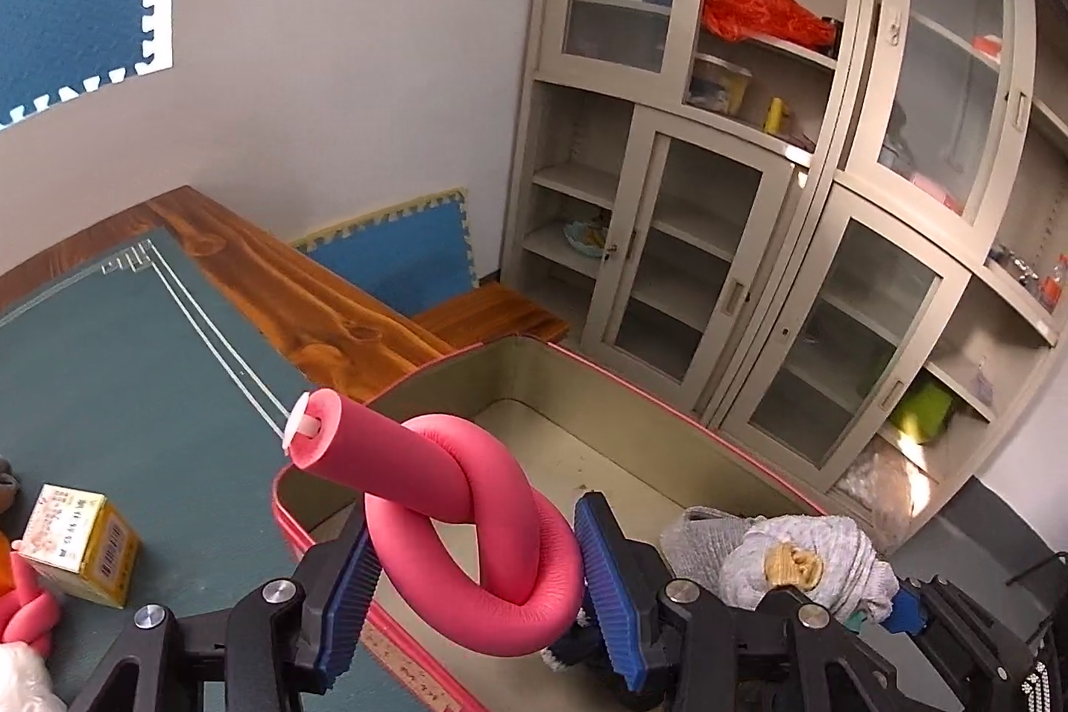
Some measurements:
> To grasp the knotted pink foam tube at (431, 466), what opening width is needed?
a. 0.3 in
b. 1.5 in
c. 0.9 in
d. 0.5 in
b.
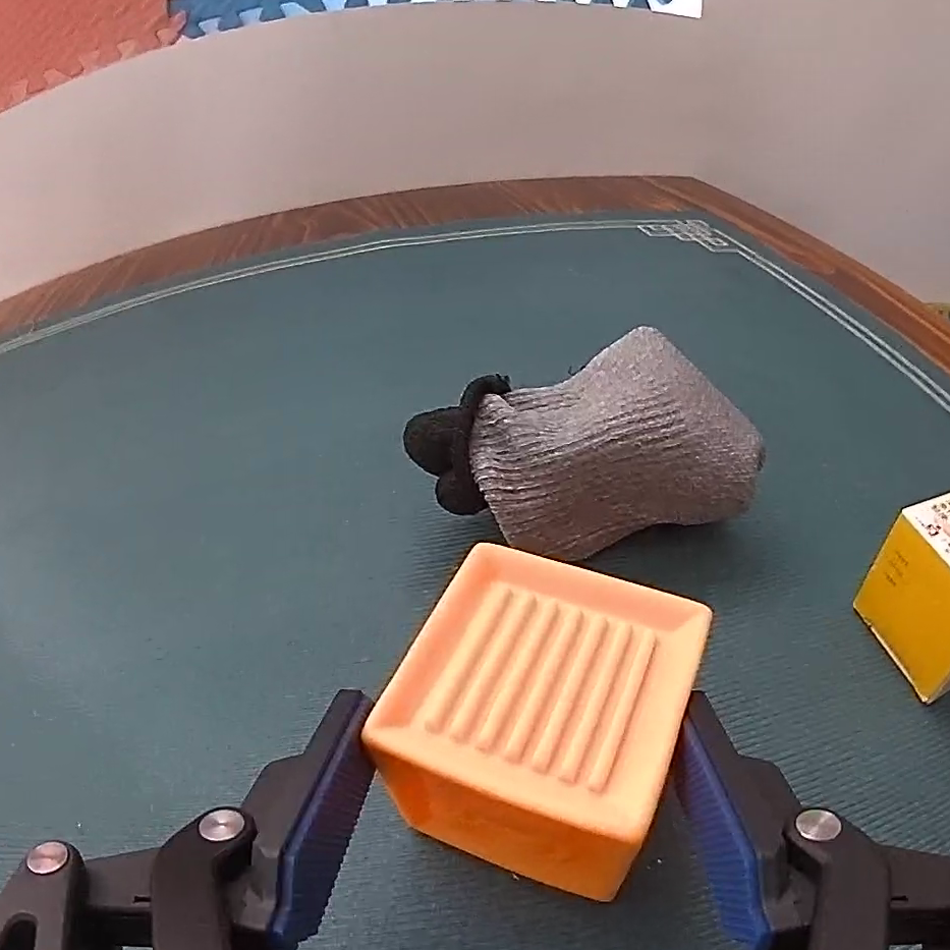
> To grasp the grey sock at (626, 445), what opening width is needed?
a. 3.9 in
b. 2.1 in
b.
